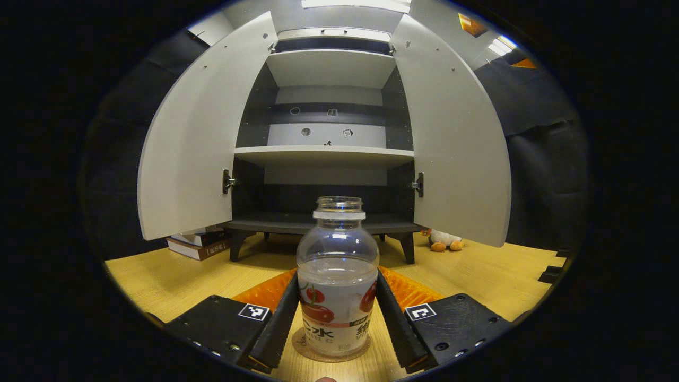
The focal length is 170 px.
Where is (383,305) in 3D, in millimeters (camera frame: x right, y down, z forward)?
(32, 91, 95)

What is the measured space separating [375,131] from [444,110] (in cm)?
41.9

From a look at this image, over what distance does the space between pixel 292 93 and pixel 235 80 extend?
40.5 centimetres

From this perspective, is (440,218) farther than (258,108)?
No

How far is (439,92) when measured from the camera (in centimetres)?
24.8

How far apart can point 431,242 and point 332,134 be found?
59.6 cm

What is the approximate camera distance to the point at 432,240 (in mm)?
507

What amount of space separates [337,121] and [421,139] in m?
0.387

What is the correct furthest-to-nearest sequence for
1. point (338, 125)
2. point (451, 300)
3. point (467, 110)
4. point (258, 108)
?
point (338, 125), point (258, 108), point (467, 110), point (451, 300)

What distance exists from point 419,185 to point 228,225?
0.471 m

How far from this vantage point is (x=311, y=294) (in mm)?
97

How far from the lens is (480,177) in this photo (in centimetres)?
19.2

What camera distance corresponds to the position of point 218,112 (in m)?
0.244

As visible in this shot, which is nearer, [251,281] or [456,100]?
[456,100]

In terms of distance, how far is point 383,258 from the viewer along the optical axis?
464 millimetres

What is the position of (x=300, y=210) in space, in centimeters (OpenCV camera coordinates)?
(-14.3, 7.2, 61.6)

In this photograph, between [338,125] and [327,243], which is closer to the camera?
[327,243]

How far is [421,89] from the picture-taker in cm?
31.2

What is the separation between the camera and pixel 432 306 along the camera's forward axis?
2.54 inches

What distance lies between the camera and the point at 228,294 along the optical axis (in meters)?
0.210

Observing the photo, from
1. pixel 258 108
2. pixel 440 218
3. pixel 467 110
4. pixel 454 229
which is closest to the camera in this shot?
pixel 467 110

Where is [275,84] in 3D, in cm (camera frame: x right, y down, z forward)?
(-27.9, -54.5, 55.4)

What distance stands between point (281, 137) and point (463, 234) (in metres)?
0.685
